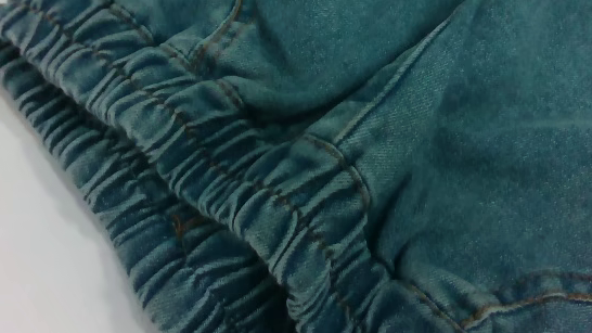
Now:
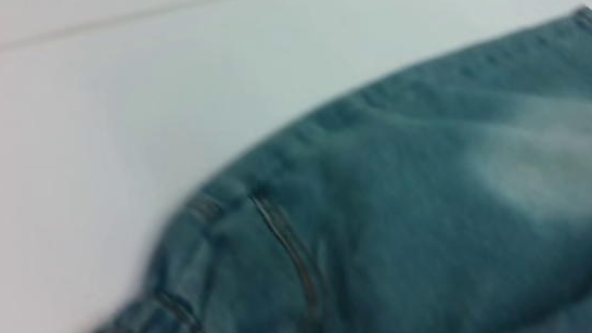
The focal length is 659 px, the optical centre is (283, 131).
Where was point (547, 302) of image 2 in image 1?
out of view
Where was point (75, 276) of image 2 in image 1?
out of view
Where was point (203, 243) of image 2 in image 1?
out of view
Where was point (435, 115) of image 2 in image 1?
out of view
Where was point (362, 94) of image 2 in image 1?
out of view
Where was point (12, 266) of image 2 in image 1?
out of view
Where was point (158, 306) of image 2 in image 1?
out of view
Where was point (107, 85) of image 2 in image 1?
out of view
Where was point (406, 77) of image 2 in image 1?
out of view
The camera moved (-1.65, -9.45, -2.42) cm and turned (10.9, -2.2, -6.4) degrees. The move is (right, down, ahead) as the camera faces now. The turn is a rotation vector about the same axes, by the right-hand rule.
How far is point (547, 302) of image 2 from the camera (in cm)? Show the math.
In image 1: out of view, so can't triangulate
Estimated depth: about 34.9 cm
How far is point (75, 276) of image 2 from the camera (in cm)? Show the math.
In image 1: out of view, so can't triangulate
Estimated depth: about 30.8 cm
